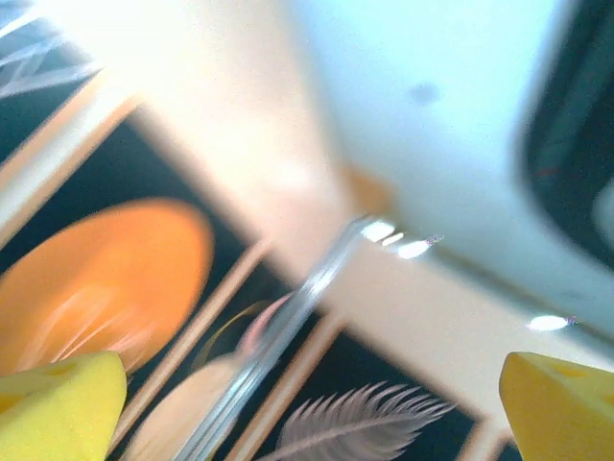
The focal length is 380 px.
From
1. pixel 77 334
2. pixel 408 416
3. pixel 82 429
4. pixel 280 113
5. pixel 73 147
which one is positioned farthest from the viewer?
pixel 408 416

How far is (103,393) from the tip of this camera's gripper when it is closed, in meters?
0.048

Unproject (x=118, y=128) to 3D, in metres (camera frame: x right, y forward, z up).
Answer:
(-0.173, 0.350, 0.097)

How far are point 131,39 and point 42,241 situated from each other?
0.196m

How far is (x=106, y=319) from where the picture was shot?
0.445m

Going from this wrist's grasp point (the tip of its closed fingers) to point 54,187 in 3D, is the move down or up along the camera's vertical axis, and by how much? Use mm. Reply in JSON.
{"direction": "up", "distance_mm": 74}

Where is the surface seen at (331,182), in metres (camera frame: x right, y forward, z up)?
(0.050, 0.727, 0.095)

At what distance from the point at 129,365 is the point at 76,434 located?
19.70 inches

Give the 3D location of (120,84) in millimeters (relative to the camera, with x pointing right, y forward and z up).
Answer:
(-163, 331, 131)

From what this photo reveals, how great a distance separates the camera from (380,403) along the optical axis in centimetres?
73.3

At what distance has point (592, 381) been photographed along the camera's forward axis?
0.243 ft

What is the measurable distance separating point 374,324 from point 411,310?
80 mm

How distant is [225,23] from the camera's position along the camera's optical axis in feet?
1.278

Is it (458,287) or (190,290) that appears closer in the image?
(190,290)

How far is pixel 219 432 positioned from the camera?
782 millimetres

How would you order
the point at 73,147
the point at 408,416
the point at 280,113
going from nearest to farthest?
the point at 73,147 < the point at 280,113 < the point at 408,416

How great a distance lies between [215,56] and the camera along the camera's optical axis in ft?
1.301

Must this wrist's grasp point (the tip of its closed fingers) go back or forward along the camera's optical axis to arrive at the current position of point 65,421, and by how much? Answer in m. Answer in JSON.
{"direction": "back", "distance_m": 0.021}

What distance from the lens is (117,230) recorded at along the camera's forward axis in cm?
40.1

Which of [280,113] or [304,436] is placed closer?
[280,113]

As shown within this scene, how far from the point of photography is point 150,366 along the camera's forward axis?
553 mm

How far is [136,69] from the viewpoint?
0.337m

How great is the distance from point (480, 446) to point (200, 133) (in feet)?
2.260

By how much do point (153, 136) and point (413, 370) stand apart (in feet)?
2.058

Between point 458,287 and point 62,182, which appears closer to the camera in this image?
point 62,182

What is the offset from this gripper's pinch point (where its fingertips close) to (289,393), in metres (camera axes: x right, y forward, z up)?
(-0.035, 0.692, -0.299)
